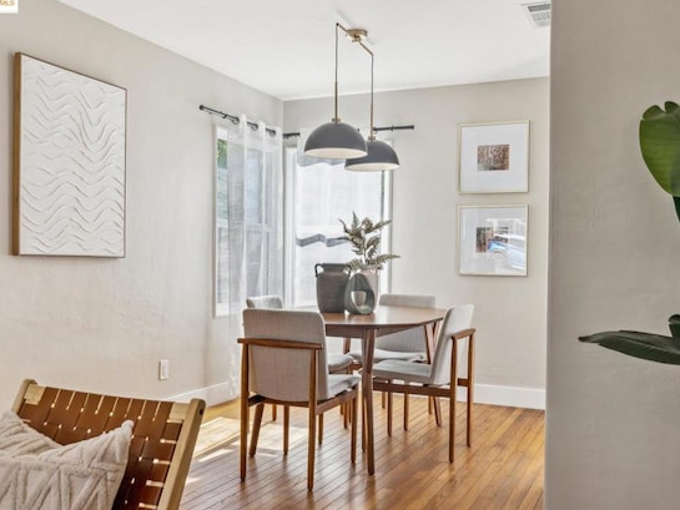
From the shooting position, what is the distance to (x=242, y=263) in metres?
5.09

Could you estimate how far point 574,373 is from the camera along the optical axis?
7.63ft

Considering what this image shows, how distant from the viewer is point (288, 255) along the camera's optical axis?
576 centimetres

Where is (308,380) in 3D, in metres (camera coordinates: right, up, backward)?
(-0.15, -0.62, -3.15)

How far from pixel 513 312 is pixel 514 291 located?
0.55 feet

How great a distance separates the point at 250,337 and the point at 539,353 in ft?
8.53

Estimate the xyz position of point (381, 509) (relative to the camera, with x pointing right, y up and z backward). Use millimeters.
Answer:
(188, -1158, -2909)

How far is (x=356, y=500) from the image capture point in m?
3.01

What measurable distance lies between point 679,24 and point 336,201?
3646 millimetres

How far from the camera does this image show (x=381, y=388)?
3.69 metres

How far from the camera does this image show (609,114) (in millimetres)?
2287

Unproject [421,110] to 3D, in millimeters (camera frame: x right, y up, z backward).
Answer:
(674, 1202, -5324)

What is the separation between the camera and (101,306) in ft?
13.0

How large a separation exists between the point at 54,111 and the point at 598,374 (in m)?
3.08

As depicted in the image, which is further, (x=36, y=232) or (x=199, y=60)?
(x=199, y=60)

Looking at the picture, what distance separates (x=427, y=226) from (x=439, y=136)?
0.74m

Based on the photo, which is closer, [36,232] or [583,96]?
[583,96]

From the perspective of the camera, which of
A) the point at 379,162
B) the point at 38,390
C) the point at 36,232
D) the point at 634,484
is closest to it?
the point at 38,390

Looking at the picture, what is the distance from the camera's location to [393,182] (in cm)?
541

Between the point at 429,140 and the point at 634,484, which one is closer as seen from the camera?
the point at 634,484

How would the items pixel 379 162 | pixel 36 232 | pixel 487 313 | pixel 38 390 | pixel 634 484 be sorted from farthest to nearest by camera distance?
pixel 487 313 > pixel 379 162 > pixel 36 232 > pixel 634 484 > pixel 38 390

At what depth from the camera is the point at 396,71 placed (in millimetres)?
4878

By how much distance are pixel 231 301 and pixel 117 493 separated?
3548mm
